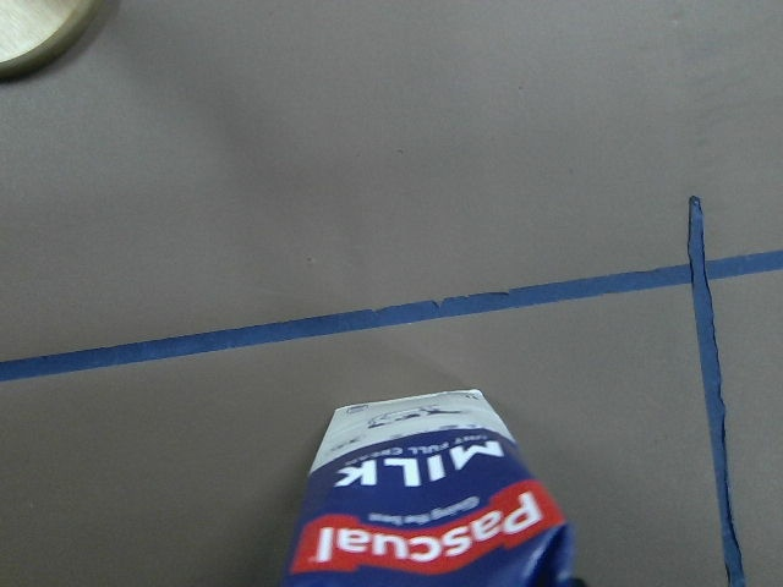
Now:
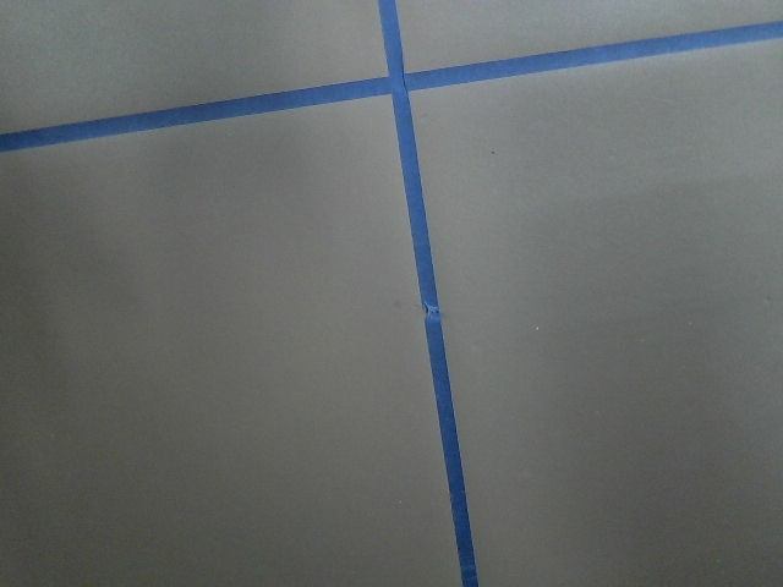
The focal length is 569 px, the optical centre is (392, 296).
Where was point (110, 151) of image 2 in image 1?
out of view
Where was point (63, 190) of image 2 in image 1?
out of view
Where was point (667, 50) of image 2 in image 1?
[228, 346]
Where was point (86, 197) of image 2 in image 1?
out of view
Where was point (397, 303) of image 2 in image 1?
out of view
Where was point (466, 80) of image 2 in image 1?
out of view
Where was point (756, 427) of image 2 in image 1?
out of view
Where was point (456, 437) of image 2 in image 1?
out of view
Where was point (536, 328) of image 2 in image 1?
out of view
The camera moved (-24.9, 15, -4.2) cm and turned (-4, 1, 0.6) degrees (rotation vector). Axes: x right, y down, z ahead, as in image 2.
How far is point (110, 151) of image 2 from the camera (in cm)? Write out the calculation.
Same point in image 1: out of view, so can't triangulate
Estimated depth ≈ 32.8 cm
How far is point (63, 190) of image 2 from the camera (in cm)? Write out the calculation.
Same point in image 1: out of view, so can't triangulate
Estimated depth ≈ 33.0 cm
